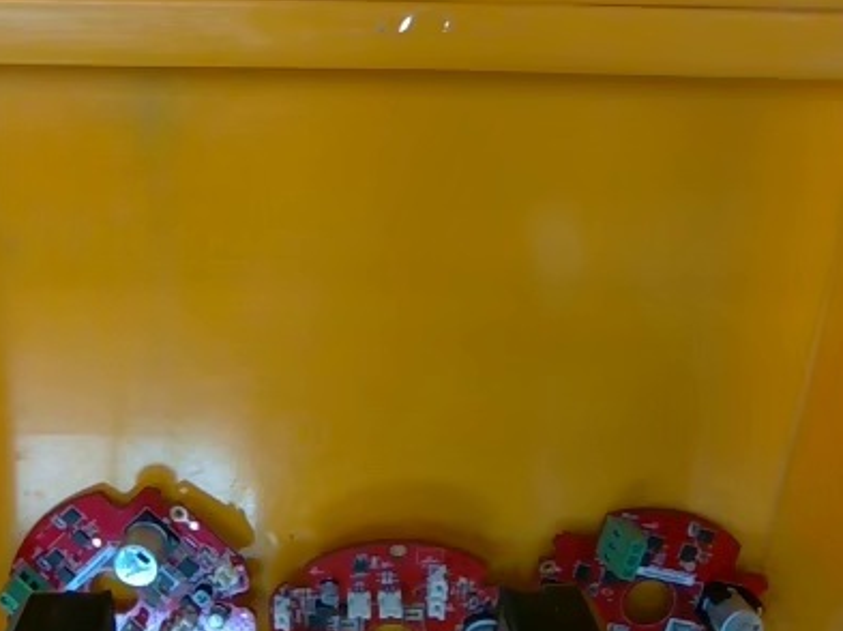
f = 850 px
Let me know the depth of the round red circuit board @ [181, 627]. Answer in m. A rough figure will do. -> About 0.31 m.
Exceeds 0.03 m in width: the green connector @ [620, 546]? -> Nope.
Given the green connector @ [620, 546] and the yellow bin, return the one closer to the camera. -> The yellow bin.
